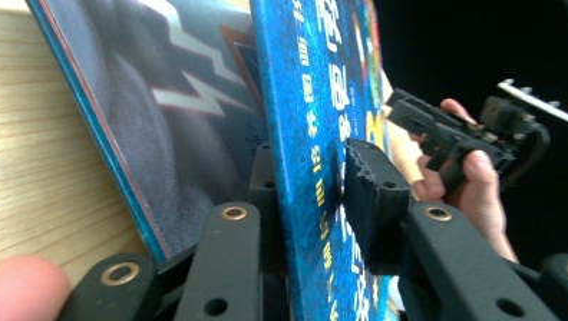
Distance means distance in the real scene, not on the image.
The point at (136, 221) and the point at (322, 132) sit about 7.1 cm from each other.
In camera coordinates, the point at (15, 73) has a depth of 11.3 cm.
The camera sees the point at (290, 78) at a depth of 8.6 cm.
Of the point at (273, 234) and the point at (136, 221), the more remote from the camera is the point at (136, 221).
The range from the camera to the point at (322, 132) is 10.6 cm.
